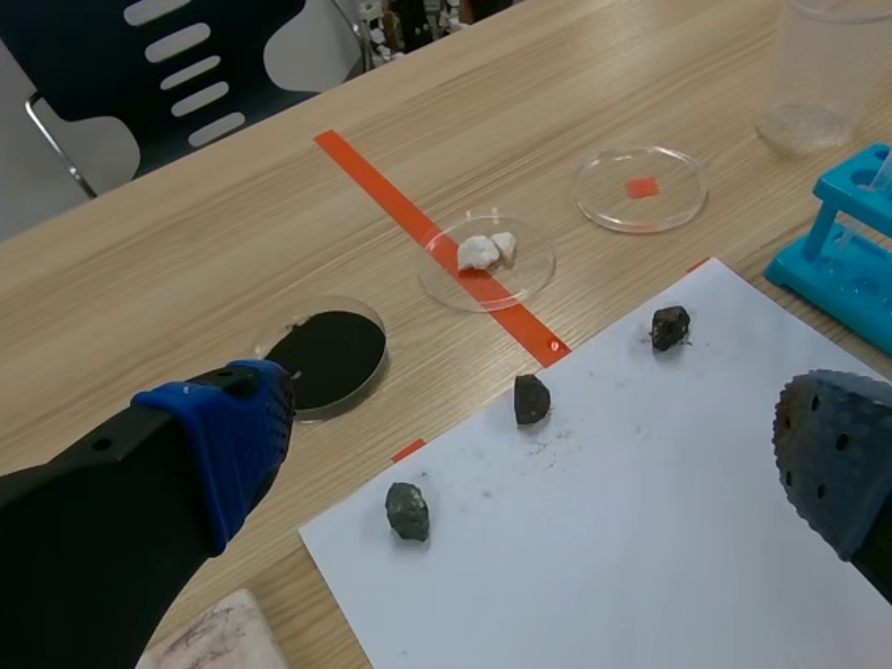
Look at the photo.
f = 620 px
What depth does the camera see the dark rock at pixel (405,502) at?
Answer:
297 mm
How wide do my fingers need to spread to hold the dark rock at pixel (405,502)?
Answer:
19 mm
